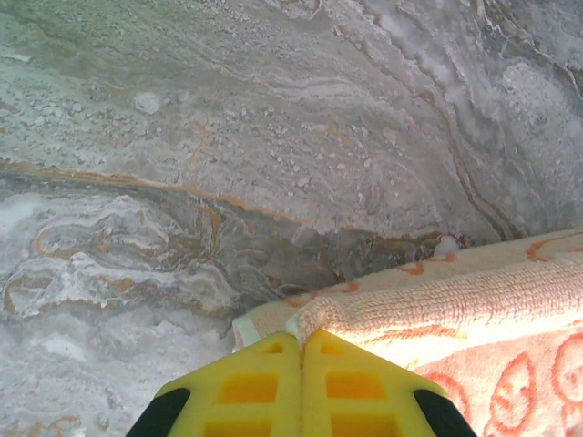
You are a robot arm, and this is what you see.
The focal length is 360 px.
Operator: Depth-wise, the towel near (474, 300) or the point at (367, 250): which comes first?
A: the towel near (474, 300)
B: the point at (367, 250)
Robot: A
Operator: How far is the point at (425, 258) to the towel near (474, 300)?
A: 8.2 centimeters
B: 4.2 centimeters
C: 31.1 centimeters
D: 16.0 centimeters
Robot: A
Operator: Can you tell how far the point at (437, 74) is from the camera?
A: 47.9 centimeters
B: 20.6 centimeters
C: 31.4 centimeters
D: 13.5 centimeters
Robot: B
